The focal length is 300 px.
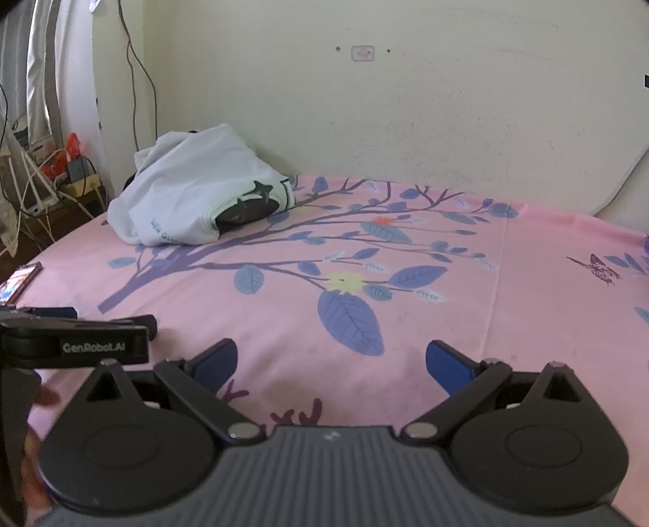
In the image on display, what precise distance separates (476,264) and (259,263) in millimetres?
198

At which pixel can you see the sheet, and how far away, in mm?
(445, 283), 231 mm

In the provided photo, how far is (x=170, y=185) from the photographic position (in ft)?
1.079

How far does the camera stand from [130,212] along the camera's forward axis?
0.331m

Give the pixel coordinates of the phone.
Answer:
(18, 280)

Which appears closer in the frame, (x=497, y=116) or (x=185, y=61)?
(x=497, y=116)

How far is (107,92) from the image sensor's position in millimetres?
469

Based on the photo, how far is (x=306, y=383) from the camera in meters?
0.155

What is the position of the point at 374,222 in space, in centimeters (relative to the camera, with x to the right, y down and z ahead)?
(4.7, -5.5, 34.4)

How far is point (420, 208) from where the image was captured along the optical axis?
38.4 centimetres

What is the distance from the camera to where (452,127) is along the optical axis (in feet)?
1.171

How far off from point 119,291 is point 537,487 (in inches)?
12.54

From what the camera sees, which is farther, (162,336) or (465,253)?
(465,253)

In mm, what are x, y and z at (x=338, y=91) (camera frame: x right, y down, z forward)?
(8, -271, 401)

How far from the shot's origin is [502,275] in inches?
9.40

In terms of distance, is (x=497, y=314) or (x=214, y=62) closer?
(x=497, y=314)

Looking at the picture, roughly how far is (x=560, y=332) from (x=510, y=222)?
21.2cm

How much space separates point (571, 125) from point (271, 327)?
1.400 ft

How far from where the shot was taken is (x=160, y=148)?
34.0cm
